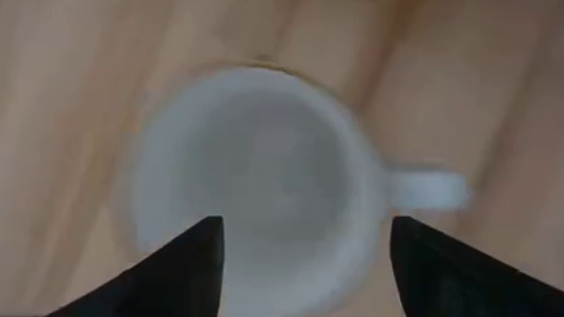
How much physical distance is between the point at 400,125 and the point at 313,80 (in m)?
0.06

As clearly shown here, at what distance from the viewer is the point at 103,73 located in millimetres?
270

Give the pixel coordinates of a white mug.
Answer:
(251,187)

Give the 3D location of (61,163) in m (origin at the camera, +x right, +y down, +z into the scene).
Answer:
(-0.137, 0.003, 0.269)

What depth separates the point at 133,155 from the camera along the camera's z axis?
26.9cm

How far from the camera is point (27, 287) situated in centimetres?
27.0

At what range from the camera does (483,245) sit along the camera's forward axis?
0.832ft

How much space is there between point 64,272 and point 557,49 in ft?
1.04

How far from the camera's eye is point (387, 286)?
0.26 m

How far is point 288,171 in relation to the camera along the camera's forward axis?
0.769 feet

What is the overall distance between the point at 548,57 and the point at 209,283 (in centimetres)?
24.0

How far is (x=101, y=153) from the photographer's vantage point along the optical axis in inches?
10.61

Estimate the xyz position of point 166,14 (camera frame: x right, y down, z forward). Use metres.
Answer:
(-0.070, -0.087, 0.265)

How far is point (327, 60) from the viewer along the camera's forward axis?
25.7 cm

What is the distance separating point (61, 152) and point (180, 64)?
9.3 centimetres
